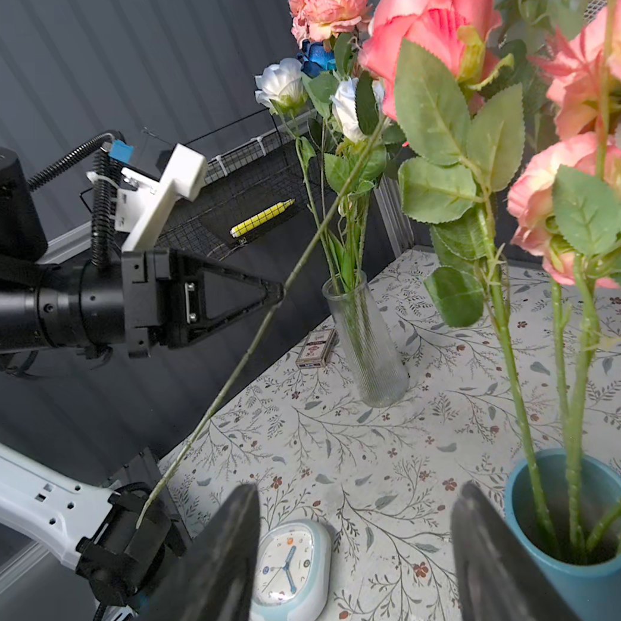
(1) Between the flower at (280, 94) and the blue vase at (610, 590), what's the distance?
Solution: As the crow flies, the flower at (280, 94) to the blue vase at (610, 590) is 56.6 cm.
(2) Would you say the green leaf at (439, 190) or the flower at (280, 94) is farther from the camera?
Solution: Measured from the camera, the farther of the green leaf at (439, 190) and the flower at (280, 94) is the flower.
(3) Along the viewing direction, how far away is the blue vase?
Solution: The blue vase lies at roughly 20.4 cm from the camera.
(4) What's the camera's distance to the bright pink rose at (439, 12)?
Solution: The photo places the bright pink rose at (439, 12) at a depth of 20.4 cm.
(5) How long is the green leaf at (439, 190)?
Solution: The true length of the green leaf at (439, 190), not its pixel size, is 4.1 cm.
